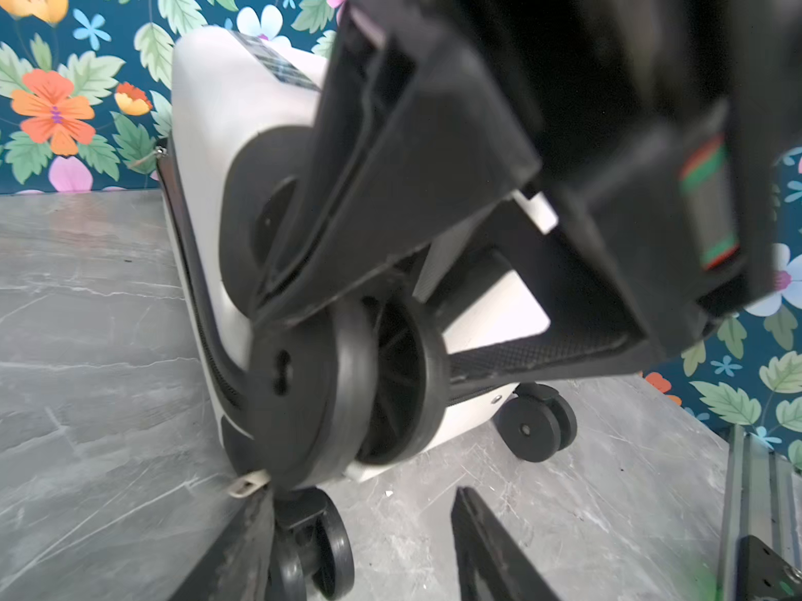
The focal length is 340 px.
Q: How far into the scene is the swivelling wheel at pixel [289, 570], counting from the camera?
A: ~0.078 m
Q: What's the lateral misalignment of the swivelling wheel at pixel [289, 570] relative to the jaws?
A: left: 0.017 m
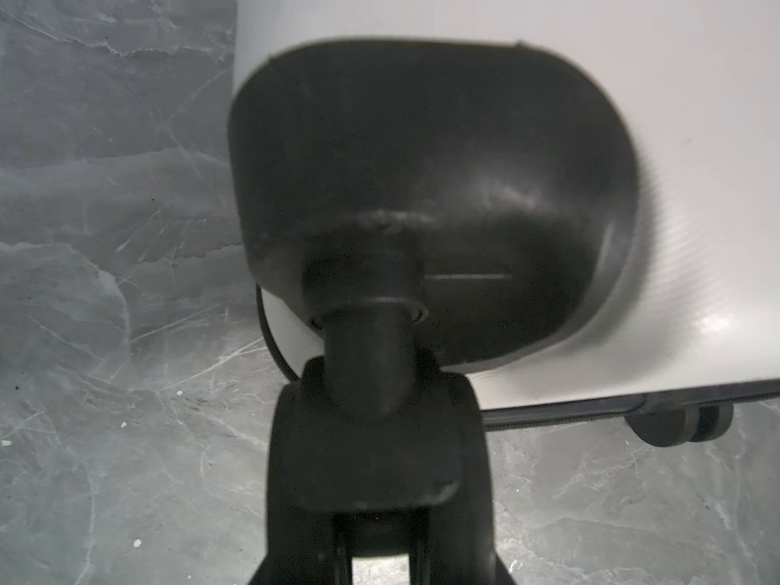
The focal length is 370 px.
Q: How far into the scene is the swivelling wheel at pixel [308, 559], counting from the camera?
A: ~0.062 m
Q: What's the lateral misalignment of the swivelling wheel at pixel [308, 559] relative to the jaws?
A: left: 0.013 m
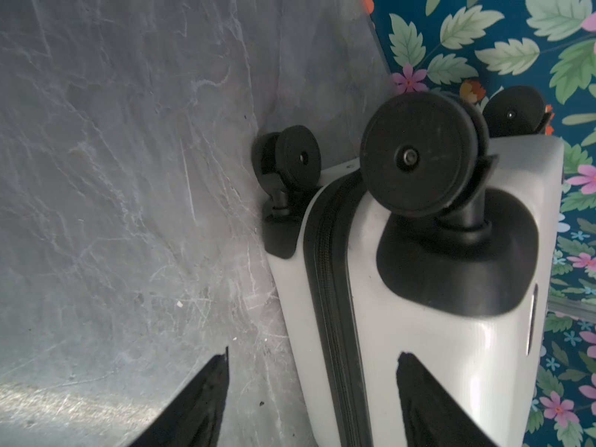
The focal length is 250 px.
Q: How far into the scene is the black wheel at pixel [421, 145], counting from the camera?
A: ~0.121 m
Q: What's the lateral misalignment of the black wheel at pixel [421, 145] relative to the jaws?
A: right: 0.052 m
